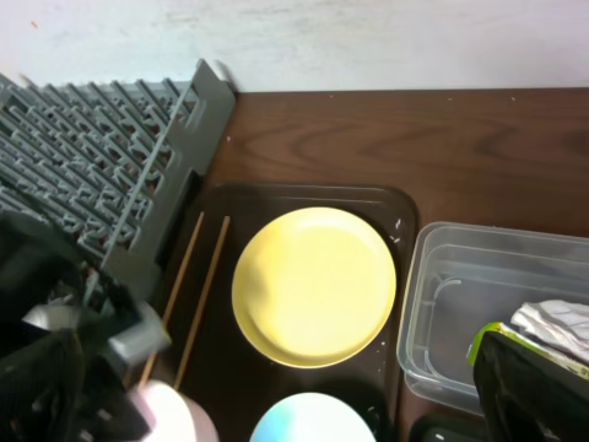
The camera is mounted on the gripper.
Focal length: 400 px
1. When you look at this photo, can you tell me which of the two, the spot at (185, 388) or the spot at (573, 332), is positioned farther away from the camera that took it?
The spot at (185, 388).
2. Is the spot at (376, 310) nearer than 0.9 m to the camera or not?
Yep.
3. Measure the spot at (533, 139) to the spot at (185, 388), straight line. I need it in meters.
0.494 m.
